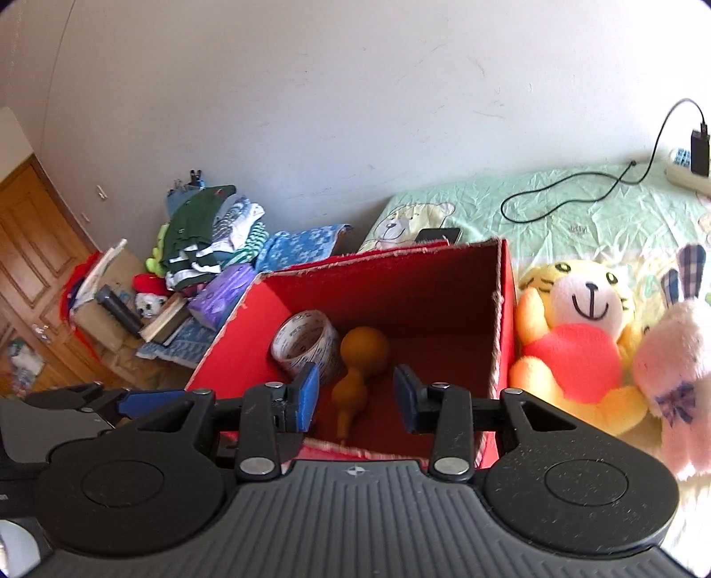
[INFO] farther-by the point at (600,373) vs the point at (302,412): 9 cm.
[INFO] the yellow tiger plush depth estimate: 20 cm.
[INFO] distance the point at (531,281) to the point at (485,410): 21 cm.
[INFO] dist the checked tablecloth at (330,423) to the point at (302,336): Not in view.
